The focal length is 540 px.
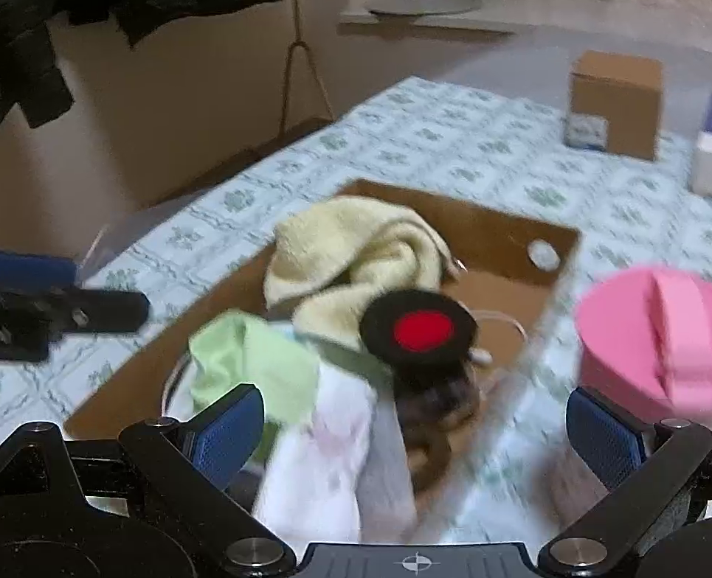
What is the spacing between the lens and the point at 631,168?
0.616 metres

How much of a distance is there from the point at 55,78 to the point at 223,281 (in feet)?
2.431

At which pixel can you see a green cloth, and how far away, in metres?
(248, 363), 0.296 metres

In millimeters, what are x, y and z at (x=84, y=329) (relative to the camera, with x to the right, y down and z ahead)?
(-100, 16, 186)

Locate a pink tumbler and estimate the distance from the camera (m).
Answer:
(665, 341), 0.204 m

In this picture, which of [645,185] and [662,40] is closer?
[645,185]

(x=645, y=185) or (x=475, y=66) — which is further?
(x=475, y=66)

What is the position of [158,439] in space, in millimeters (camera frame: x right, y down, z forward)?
(-35, 26, 90)

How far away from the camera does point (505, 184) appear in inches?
24.00

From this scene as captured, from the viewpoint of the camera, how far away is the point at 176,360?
37.6 cm

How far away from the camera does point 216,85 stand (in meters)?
1.591

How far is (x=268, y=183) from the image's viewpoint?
0.654m

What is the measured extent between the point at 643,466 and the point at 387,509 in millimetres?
237

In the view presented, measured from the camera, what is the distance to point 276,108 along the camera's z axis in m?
1.838

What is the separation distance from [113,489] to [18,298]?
0.103 meters

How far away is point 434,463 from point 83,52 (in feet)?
4.591

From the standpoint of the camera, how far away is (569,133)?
26.32 inches

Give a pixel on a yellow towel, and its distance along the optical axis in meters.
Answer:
(358, 253), 0.406 meters

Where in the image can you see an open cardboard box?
[554,286]

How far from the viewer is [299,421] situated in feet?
0.955

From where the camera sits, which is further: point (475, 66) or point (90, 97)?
point (90, 97)
